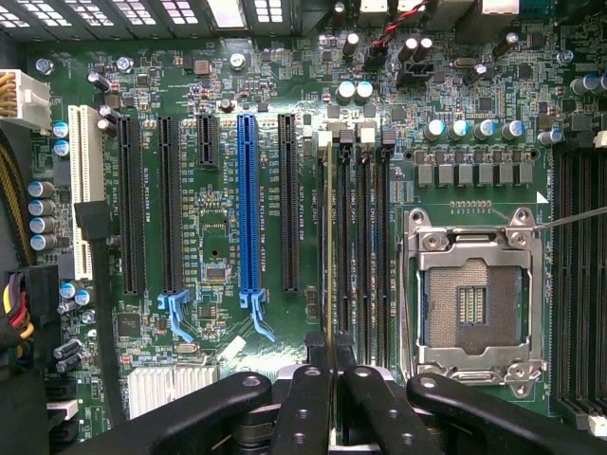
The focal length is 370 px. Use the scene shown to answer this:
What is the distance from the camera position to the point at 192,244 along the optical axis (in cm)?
19.7

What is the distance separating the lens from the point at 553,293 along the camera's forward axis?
0.198 m

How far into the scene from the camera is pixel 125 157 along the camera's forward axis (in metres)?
0.191

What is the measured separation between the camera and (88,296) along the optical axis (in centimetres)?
19.1

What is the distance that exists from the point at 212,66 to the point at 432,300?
16.8cm

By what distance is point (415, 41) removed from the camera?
0.599ft

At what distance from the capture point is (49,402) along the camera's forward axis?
0.651 ft

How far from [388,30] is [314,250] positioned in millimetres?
110

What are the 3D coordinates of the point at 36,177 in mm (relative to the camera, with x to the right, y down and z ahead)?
(-140, -29, 194)

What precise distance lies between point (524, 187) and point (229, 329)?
0.572ft

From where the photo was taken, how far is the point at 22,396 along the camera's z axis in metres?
0.163

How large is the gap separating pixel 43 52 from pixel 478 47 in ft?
0.747

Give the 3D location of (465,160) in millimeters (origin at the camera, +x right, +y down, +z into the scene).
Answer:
(85, -38, 195)

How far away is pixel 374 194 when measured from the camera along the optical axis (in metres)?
0.195

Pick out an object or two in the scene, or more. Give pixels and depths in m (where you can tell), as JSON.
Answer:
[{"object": "socket", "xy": [471, 303], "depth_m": 0.196}, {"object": "ram", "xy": [329, 246]}, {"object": "bank", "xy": [360, 246], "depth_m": 0.195}]
